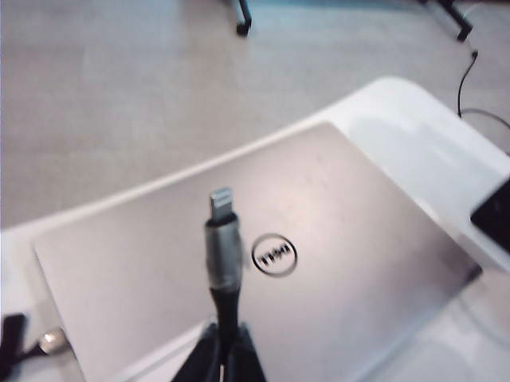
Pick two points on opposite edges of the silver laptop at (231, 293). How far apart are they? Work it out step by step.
True size ≈ 32.2 cm
Endpoints: (76, 356), (426, 216)
Size in pixels = √((426 − 76)² + (356 − 216)²) = 377 px
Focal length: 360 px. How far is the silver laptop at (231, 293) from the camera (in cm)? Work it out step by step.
Distance = focal length × true size / size in pixels = 360 × 32.2 / 377 = 30.7 cm
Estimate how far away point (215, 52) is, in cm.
165.4
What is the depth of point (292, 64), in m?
1.683
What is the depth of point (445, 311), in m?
0.323
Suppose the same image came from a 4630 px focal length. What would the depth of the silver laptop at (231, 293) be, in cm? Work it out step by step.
Distance = focal length × true size / size in pixels = 4630 × 32.2 / 377 = 395.5 cm
